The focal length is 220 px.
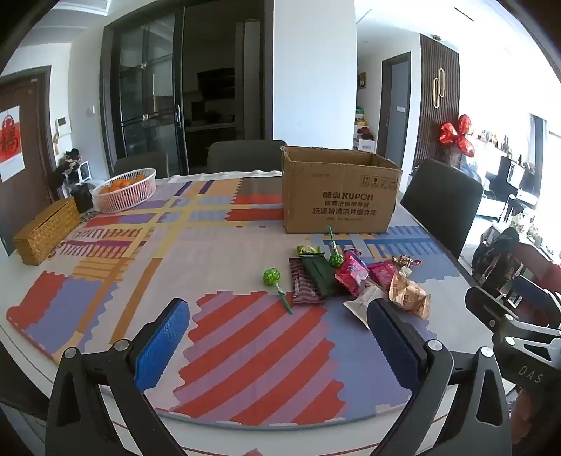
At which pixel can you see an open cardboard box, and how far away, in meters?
(340, 191), 0.383 meters

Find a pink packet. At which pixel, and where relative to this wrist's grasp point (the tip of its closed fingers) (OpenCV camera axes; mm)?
(351,272), offset (103, 13, 159)

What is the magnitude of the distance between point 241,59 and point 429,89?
7.007ft

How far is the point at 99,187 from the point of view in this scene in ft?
1.88

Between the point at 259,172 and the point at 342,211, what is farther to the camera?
the point at 259,172

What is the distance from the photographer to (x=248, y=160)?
2.962ft

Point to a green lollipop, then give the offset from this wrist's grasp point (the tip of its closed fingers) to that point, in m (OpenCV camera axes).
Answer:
(272,277), offset (-0.008, 0.022, 0.178)

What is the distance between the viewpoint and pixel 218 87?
288.5cm

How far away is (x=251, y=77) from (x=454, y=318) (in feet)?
5.86

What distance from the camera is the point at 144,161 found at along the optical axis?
840 mm

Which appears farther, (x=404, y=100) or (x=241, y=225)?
(x=404, y=100)

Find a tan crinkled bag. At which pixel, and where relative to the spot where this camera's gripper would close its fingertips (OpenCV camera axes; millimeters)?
(410, 293), offset (180, 39, 115)

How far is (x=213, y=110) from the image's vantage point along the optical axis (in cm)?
313.0

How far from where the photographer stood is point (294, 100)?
128.0 cm

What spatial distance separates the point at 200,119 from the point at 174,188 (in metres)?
3.30

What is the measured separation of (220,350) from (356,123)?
4.18 metres

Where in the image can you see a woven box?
(46, 232)

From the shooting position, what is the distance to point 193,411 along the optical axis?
0.515ft

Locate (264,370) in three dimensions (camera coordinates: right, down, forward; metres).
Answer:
(-0.015, 0.146, 0.207)

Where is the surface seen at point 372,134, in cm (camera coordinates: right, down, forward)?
(168.8, -186.9, 327.2)

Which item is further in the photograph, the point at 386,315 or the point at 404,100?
the point at 404,100

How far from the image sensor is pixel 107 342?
0.20m

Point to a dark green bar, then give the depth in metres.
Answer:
[319, 274], 0.315 metres
